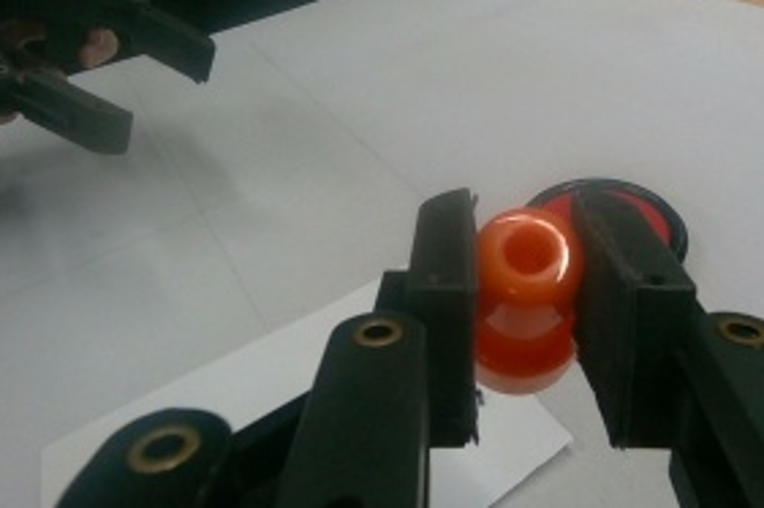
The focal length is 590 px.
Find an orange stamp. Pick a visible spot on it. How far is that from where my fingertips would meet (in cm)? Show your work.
Where the fingertips would meet: pixel (518, 251), depth ~ 11.2 cm
Orange stamp: pixel (526, 289), depth ~ 9.1 cm
Forward = object depth - fingertip depth = 9.1 - 11.2 = -2.1 cm
Right of the fingertips ~ -0.1 cm
Down from the fingertips ~ 0.4 cm
Distance = sqrt(forward**2 + right**2 + down**2) = sqrt((-2.1)**2 + (-0.1)**2 + 0.4**2) = 2.1 cm
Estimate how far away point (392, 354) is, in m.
0.07
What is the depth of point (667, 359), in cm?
7.5
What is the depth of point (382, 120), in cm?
35.0
